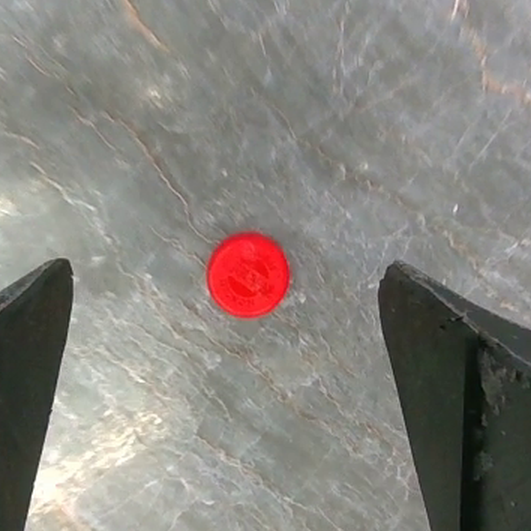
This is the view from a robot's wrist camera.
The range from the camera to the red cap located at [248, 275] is 0.22 m.
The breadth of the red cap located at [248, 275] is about 0.03 m.
